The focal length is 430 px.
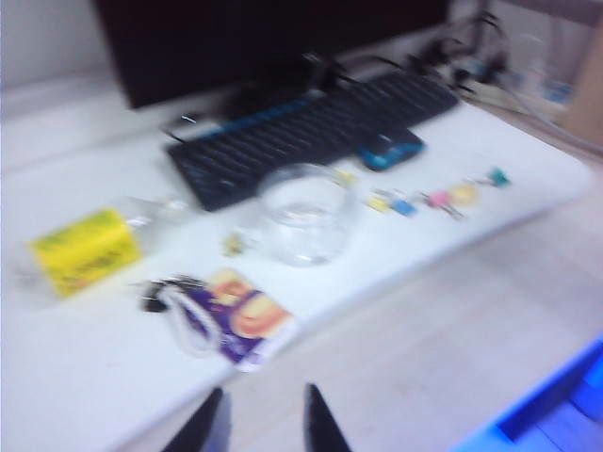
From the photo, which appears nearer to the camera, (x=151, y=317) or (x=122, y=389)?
(x=122, y=389)

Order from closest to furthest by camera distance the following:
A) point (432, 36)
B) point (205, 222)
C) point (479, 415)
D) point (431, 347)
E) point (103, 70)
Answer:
point (479, 415)
point (431, 347)
point (205, 222)
point (103, 70)
point (432, 36)

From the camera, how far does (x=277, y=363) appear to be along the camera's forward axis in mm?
441

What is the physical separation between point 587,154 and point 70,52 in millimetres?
787

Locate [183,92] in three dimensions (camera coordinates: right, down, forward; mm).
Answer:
(-174, -185, 590)

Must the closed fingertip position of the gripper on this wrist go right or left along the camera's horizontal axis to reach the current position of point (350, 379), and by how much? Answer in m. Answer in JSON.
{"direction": "right", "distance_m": 0.049}

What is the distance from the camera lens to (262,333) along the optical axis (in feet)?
1.29

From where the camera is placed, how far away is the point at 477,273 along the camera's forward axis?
51.6cm

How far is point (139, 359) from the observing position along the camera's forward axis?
0.38 m

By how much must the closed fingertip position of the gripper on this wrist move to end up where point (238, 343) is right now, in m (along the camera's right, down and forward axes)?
(-0.055, 0.067, 0.293)

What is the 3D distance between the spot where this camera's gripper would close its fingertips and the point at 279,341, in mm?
303

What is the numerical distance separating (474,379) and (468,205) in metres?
0.20

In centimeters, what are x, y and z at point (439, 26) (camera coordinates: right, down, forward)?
(22.5, -34.8, 74.6)

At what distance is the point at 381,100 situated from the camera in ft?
2.20

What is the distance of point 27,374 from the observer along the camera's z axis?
378mm

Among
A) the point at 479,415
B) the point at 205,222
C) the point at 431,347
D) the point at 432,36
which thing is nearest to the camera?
the point at 479,415

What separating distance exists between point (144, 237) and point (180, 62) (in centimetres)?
24.8

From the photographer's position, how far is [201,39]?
0.56m

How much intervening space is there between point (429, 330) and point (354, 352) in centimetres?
8.5

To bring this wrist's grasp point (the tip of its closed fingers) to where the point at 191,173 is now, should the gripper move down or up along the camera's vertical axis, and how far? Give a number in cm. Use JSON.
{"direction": "up", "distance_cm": 10.6}

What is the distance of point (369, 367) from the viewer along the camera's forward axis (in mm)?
434

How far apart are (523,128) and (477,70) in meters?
0.17

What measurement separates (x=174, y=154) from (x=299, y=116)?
0.19 meters

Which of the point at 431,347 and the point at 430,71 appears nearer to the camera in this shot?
the point at 431,347

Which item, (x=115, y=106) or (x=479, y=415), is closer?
(x=479, y=415)

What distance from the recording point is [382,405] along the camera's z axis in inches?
15.95

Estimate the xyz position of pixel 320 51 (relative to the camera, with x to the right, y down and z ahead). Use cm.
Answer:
(1.7, -27.0, 65.7)
